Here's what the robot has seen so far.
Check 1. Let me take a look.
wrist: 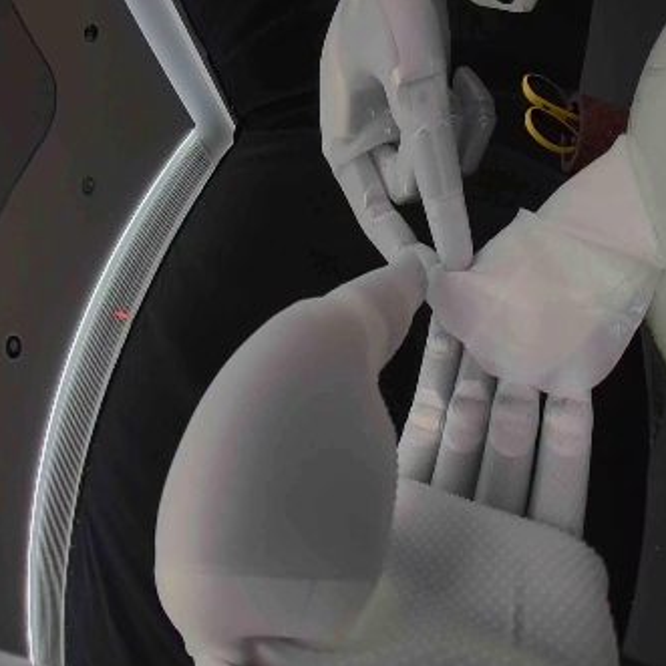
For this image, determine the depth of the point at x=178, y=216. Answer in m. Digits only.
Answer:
1.271
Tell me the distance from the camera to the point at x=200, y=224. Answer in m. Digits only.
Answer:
1.207
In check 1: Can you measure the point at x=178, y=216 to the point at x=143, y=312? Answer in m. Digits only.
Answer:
0.426
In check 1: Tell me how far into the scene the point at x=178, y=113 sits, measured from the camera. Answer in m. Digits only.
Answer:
1.129
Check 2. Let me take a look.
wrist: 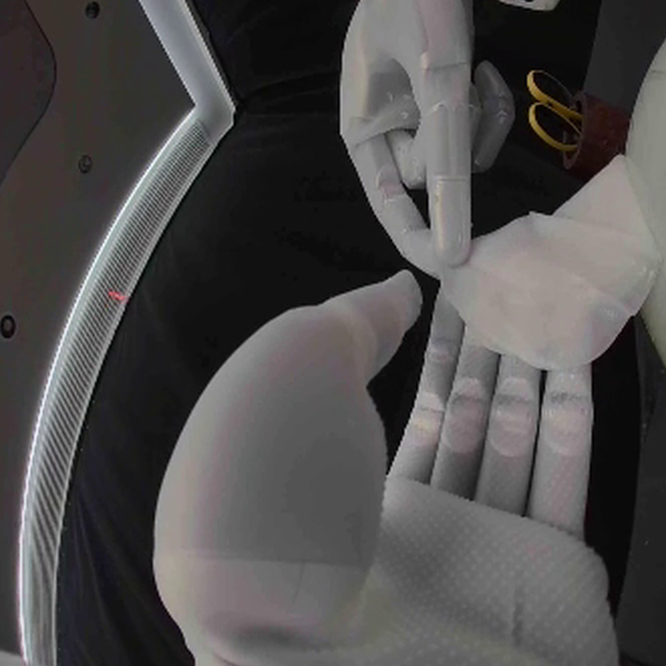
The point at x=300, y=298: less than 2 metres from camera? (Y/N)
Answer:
Y.
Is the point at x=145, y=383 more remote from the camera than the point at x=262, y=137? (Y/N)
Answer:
N.
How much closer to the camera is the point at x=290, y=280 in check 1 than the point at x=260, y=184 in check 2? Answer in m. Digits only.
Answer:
0.199
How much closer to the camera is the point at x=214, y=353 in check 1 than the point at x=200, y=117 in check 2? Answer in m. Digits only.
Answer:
0.343
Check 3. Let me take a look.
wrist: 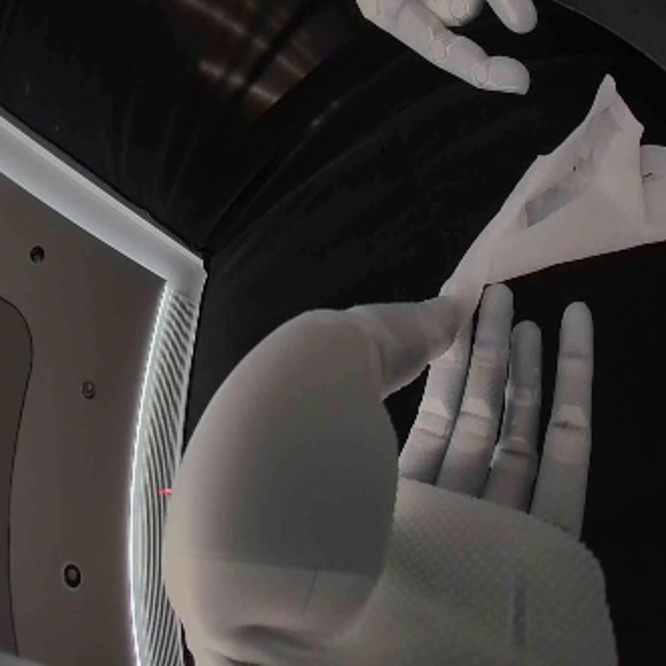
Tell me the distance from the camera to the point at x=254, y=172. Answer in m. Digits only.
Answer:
1.198
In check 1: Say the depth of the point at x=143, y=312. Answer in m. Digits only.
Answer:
1.150
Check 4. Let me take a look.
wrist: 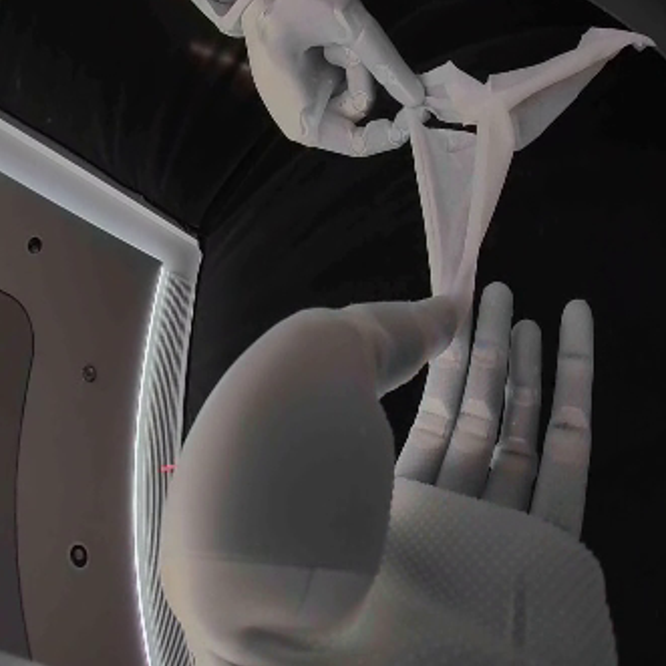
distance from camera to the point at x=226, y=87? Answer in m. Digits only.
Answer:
0.961
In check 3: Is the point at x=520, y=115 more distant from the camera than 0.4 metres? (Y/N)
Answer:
Y.
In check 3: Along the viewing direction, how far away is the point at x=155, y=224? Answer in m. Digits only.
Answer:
1.322
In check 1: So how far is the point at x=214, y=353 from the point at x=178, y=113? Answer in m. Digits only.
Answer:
1.053
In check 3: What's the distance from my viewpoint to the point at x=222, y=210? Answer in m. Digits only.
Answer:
1.327
